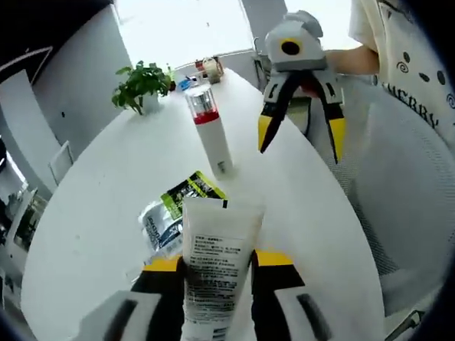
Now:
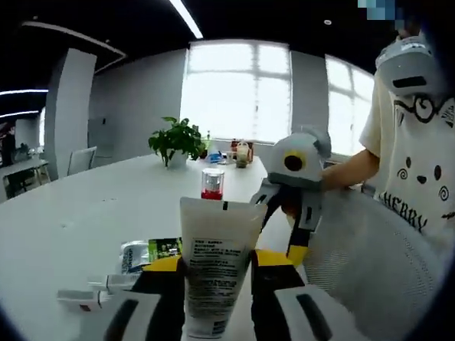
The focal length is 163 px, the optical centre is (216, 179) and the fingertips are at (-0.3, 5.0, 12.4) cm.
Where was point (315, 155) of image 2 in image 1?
[307, 36]
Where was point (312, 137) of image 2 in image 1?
[298, 22]
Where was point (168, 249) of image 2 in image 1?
[185, 196]
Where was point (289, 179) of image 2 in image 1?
[294, 64]
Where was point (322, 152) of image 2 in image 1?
[313, 32]
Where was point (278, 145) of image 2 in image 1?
[270, 36]
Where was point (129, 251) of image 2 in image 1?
[149, 220]
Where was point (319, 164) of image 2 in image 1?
[316, 43]
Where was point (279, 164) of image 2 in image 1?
[278, 53]
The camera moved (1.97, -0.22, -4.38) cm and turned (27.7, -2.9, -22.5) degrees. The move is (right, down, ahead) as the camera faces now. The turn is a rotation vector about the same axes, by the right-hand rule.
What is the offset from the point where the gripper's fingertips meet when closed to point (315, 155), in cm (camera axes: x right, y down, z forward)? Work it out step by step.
In image 1: (307, 36)
Lens distortion: too large to triangulate
Depth ≈ 16.7 cm
Right of the camera ≈ 11.7 cm
Down from the camera ≈ -2.9 cm
From the fingertips = (right, down, depth) - fingertips = (11.7, -2.9, 16.7) - (-0.3, 5.0, 12.4) = (12.0, -7.9, 4.3) cm
Between the fingers? no
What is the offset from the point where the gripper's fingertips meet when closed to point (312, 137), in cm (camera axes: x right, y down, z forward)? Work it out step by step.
In image 1: (298, 22)
Lens distortion: too large to triangulate
Depth ≈ 17.9 cm
Right of the camera ≈ 12.4 cm
Down from the camera ≈ -5.4 cm
From the fingertips = (right, down, depth) - fingertips = (12.4, -5.4, 17.9) - (-0.3, 5.0, 12.4) = (12.7, -10.4, 5.5) cm
Between the fingers? no
